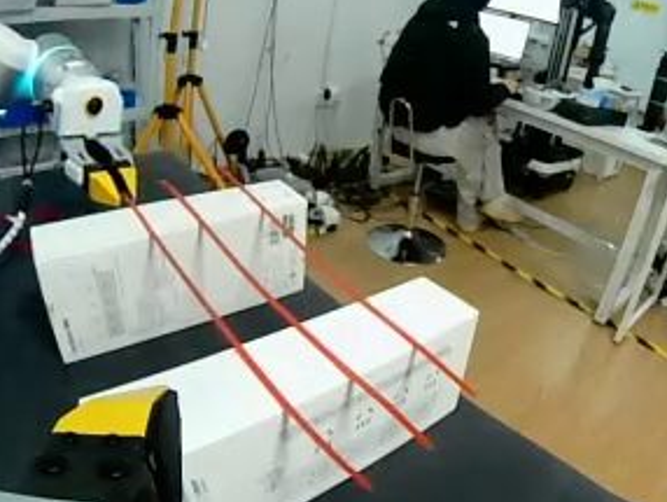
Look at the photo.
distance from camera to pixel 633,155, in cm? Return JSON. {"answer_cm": 148.4}
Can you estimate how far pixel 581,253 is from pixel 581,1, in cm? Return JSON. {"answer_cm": 166.4}
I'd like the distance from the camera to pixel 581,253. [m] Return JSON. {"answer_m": 2.352}
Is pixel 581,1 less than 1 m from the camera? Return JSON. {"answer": false}
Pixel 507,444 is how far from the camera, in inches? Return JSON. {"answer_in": 14.9}
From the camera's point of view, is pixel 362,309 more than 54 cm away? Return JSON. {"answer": false}
